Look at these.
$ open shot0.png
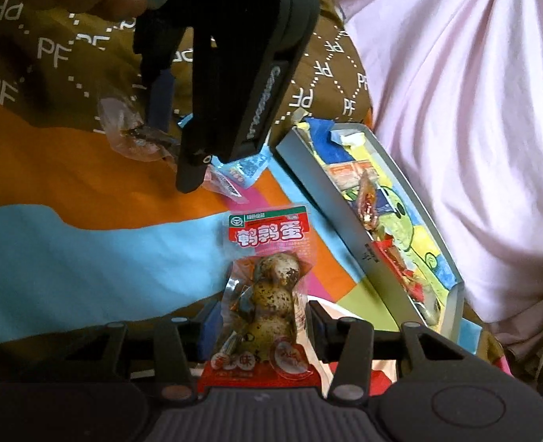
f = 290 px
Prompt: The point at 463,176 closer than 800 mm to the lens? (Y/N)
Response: Y

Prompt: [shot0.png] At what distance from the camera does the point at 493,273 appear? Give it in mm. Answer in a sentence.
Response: The camera's distance to the point at 493,273 comes out to 474 mm.

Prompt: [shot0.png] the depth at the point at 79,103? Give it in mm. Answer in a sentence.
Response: In camera coordinates, the point at 79,103 has a depth of 160 mm.

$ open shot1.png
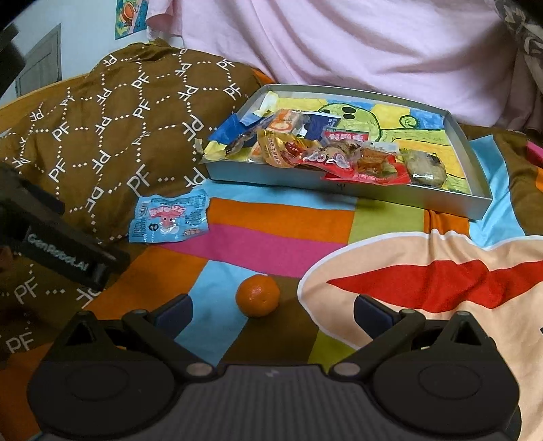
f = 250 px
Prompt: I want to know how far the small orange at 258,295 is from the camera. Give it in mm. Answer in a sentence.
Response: Looking through the camera, the small orange at 258,295 is about 199 mm away.

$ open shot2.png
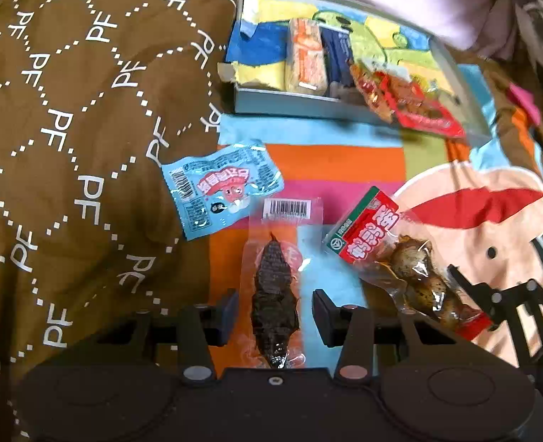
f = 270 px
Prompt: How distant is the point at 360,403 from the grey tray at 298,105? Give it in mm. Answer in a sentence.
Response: The point at 360,403 lies at a distance from the grey tray at 298,105 of about 241 mm.

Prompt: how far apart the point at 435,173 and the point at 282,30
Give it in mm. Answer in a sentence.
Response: The estimated distance from the point at 282,30 to the point at 435,173 is 267 mm.

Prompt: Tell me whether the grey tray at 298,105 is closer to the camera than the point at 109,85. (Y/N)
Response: N

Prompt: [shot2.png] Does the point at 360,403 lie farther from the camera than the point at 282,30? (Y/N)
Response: N

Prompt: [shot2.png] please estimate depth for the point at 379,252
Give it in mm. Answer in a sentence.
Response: The point at 379,252 has a depth from the camera of 181 mm.

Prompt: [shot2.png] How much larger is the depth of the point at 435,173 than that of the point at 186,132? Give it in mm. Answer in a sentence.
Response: From the camera, the point at 435,173 is more distant than the point at 186,132 by 53 mm.

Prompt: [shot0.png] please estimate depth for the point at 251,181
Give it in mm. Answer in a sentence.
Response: The camera's distance to the point at 251,181 comes out to 271 mm.

